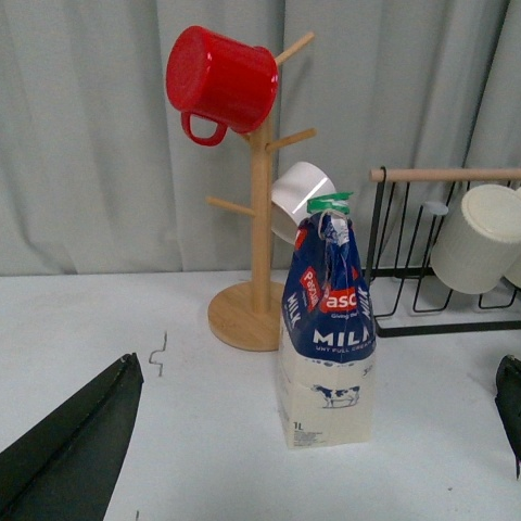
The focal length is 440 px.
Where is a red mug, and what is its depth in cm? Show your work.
Location: (221, 80)
Edges: (167, 74), (271, 109)
Size in pixels = √((271 − 167)² + (109 − 74)²) = 110 px
Physical size ≈ 9.0 cm
Depth = focal length × physical size / size in pixels = 440 × 9.0 / 110 = 36.0 cm
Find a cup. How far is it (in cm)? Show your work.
Location: (492, 225)
Edges: (446, 284), (516, 191)
Size in pixels = √((516 − 446)² + (284 − 191)²) = 116 px
Physical size ≈ 11.9 cm
Depth = focal length × physical size / size in pixels = 440 × 11.9 / 116 = 45.1 cm
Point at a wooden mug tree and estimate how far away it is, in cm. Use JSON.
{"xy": [245, 309], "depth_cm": 52.0}
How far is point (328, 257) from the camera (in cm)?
28.4
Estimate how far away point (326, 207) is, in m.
0.300
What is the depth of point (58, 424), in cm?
7.4
